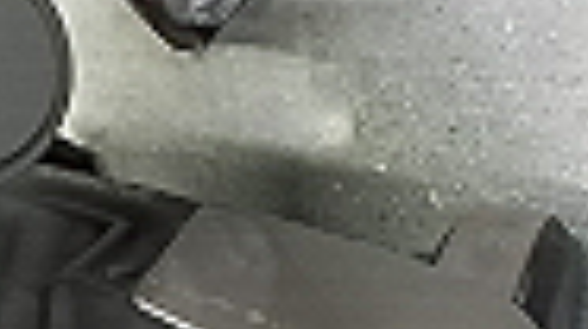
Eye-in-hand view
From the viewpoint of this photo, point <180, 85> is 63 centimeters away.
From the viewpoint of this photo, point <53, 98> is 31 centimeters away.
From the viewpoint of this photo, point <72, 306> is 31 centimeters away.
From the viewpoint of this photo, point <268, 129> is 56 centimeters away.
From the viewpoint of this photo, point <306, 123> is 53 centimeters away.
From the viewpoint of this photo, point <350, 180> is 51 centimeters away.
